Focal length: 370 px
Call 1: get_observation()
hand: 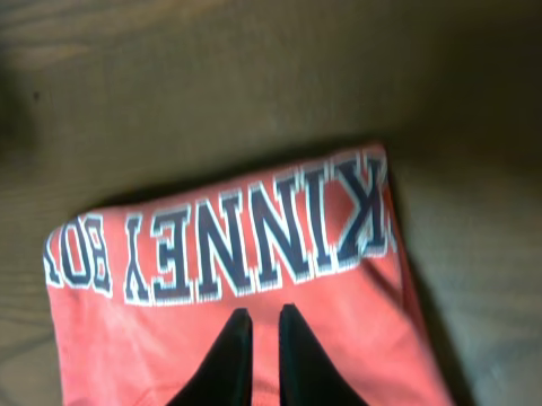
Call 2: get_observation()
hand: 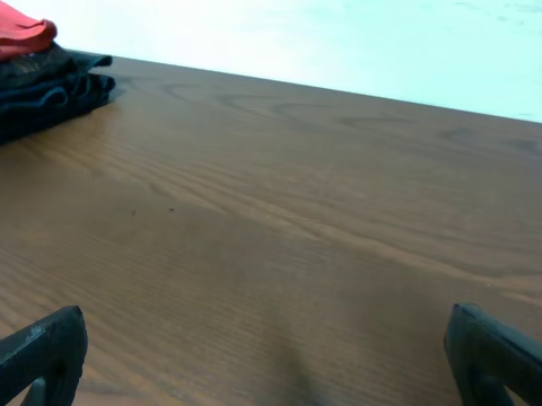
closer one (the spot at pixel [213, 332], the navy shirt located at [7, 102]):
The spot at pixel [213, 332].
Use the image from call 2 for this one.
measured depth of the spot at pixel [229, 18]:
24.1 inches.
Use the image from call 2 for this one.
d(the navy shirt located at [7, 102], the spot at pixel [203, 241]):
13.4 inches.
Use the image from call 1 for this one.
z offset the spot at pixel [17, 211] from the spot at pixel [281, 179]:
3.2 inches.
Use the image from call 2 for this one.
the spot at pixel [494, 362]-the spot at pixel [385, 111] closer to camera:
The spot at pixel [494, 362].
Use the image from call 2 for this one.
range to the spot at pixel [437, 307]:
11.1 inches.
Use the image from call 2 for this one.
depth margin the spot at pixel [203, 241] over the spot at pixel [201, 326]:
2.7 inches.
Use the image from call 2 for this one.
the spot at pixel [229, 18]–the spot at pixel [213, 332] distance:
21.1 inches.
